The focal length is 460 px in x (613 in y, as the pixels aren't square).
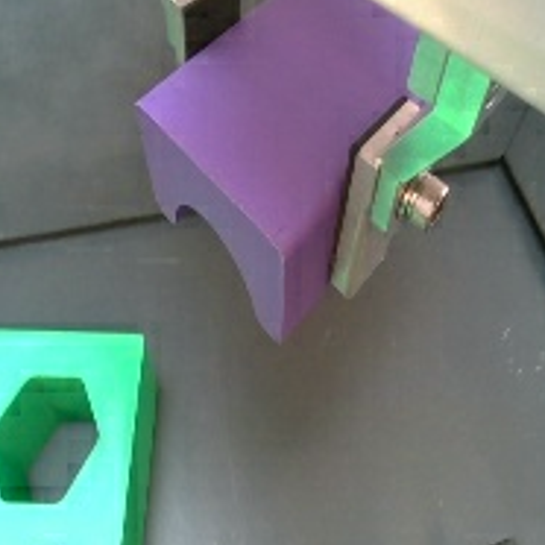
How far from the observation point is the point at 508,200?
371mm

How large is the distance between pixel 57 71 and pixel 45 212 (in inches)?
2.88

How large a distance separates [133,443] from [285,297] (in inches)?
5.20

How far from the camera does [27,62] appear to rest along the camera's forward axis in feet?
0.97

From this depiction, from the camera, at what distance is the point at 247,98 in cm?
13.7

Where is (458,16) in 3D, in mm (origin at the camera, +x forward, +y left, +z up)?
(67, -27, 28)

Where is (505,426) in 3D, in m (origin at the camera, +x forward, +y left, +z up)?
(0.290, -0.144, -0.072)

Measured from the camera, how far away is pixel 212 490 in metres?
0.26

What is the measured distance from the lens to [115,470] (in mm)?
213

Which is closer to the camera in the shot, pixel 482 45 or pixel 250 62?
pixel 482 45

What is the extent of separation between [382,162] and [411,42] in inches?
2.27

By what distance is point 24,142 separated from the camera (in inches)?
12.03

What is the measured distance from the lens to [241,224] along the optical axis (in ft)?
0.40

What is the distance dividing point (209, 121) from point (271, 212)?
0.102 ft

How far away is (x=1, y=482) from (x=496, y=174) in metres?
0.38

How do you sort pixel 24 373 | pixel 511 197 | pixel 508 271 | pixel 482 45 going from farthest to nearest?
pixel 511 197
pixel 508 271
pixel 24 373
pixel 482 45

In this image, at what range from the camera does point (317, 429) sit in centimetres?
28.1

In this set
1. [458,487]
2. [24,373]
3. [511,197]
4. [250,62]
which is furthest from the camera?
[511,197]

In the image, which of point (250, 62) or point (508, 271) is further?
point (508, 271)

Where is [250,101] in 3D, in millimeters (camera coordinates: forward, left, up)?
(137, 7, 38)

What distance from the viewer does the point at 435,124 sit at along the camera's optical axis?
11.0cm

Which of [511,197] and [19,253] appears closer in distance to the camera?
[19,253]

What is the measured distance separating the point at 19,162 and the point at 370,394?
0.867ft
